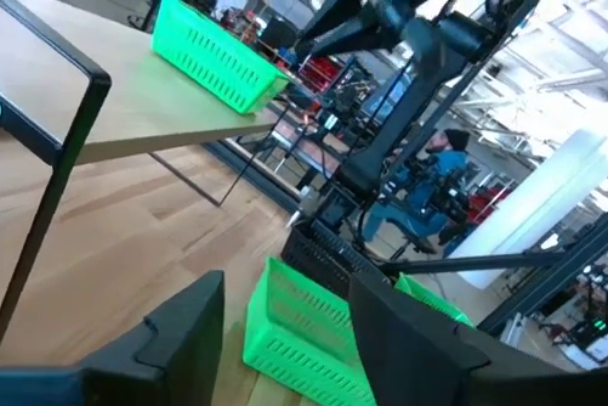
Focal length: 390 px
Operator: Tell me whether the jaws would still fall short of the green basket at [300, 351] once pushed 10 inches along their axis. Answer yes or no.
Robot: no
Operator: What's the planar correction from the current tool axis to the green basket at [300, 351]?
Robot: right: 1.0 inches, then down: 6.3 inches
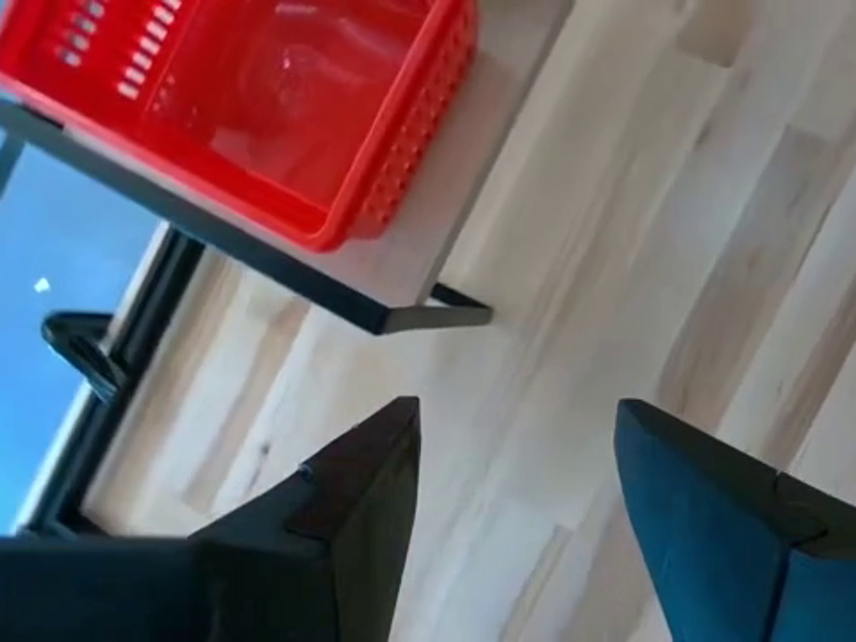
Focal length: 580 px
Operator: Tell me whether the jaws would still fall short of the red basket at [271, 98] once pushed 20 inches along their axis. Answer yes or no.
Robot: no
Operator: What's the planar correction from the current tool axis to the red basket?
Robot: left: 3.9 inches, then up: 2.5 inches
